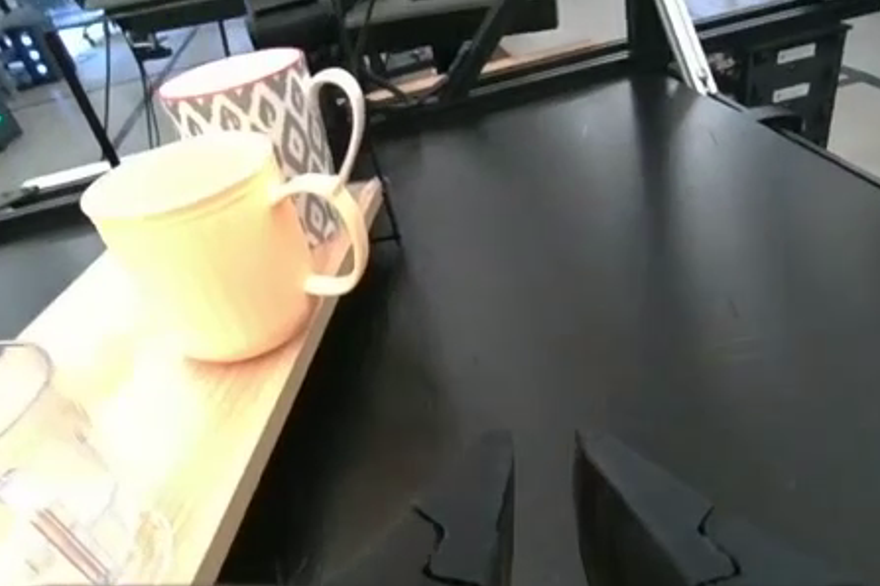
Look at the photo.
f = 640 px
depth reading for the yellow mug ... 259 millimeters
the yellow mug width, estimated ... 96 millimeters
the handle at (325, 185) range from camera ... 276 millimeters
